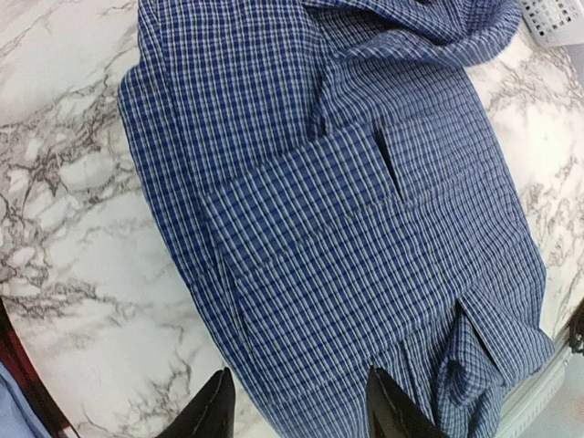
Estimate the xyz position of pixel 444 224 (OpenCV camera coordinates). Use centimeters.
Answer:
(11.2, -0.1, 21.6)

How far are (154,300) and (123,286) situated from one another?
22 millimetres

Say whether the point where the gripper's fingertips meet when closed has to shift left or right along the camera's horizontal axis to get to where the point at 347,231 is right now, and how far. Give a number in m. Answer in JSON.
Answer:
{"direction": "right", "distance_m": 0.030}

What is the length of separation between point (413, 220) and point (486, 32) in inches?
6.05

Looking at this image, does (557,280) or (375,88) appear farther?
(557,280)

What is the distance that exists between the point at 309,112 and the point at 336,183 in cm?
4.9

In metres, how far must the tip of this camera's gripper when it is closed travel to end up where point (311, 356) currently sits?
0.098

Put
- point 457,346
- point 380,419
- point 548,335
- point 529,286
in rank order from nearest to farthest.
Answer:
1. point 380,419
2. point 457,346
3. point 529,286
4. point 548,335

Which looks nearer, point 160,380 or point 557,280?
point 160,380

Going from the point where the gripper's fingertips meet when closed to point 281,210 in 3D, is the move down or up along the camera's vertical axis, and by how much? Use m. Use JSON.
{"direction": "up", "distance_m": 0.062}

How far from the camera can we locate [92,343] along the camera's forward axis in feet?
0.527

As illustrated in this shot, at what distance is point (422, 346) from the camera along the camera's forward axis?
222 mm

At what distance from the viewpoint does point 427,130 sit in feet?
0.683

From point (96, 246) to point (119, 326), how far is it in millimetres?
52

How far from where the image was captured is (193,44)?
0.505 feet

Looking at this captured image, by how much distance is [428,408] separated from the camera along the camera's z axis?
0.222m

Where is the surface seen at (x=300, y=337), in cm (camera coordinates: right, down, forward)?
(0.2, 7.0, 18.4)

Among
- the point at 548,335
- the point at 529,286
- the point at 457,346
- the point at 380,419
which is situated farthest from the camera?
the point at 548,335

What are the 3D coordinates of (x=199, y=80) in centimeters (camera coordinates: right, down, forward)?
(-5.8, -8.5, 16.2)

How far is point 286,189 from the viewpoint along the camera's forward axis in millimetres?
180

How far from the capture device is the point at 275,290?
181 mm

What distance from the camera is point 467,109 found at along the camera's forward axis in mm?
241

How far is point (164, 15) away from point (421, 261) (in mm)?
231

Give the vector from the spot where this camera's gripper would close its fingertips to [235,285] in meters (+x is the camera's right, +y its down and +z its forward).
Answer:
(-0.037, -0.018, 0.083)

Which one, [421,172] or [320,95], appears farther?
[421,172]

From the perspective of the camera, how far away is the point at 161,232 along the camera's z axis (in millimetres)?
164
